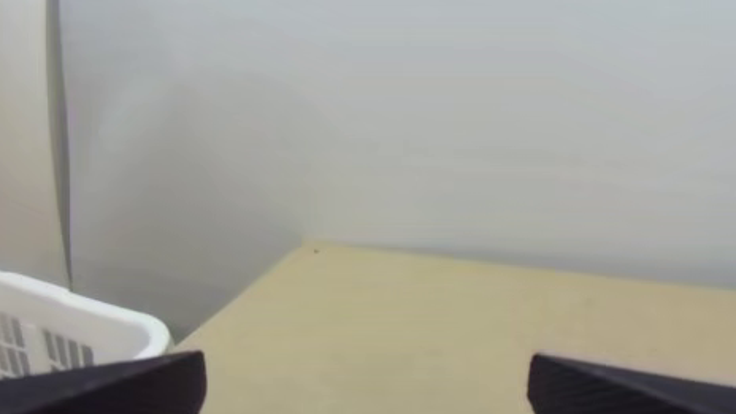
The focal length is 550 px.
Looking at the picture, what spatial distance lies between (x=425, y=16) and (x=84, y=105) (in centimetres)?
46.1

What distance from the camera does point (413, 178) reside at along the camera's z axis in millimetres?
582

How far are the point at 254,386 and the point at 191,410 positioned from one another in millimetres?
212

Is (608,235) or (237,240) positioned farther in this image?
(237,240)

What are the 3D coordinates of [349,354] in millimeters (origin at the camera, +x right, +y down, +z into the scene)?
(-11, 91, 331)

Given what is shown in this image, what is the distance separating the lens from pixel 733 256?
0.512 m

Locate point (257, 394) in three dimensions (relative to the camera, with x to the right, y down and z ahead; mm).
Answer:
(-61, 104, 287)

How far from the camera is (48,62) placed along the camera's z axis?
25.88 inches

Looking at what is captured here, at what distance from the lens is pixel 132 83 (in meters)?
0.634

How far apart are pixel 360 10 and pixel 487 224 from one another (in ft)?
0.861

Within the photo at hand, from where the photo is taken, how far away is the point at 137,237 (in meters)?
0.695

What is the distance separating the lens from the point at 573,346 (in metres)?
0.339

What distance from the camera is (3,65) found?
676mm

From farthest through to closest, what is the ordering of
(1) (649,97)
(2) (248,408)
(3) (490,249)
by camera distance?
(3) (490,249)
(1) (649,97)
(2) (248,408)

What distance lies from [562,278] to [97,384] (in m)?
0.423

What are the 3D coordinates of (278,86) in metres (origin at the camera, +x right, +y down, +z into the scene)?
(-0.099, -0.134, 0.591)

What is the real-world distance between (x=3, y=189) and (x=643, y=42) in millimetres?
906

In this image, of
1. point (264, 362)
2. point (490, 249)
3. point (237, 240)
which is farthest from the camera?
point (237, 240)

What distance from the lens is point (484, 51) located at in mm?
530

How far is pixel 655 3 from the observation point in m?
0.472

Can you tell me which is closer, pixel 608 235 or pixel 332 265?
pixel 332 265

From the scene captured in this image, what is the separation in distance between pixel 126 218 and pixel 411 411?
0.553 m

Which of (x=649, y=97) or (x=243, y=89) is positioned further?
(x=243, y=89)
